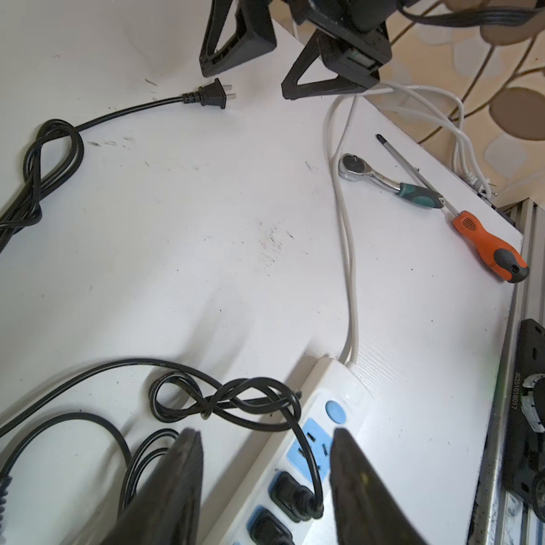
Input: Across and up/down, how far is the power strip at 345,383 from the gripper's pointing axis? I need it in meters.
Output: 0.068 to the right, then 0.108 down
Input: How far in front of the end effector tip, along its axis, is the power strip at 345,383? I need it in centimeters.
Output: 12.8
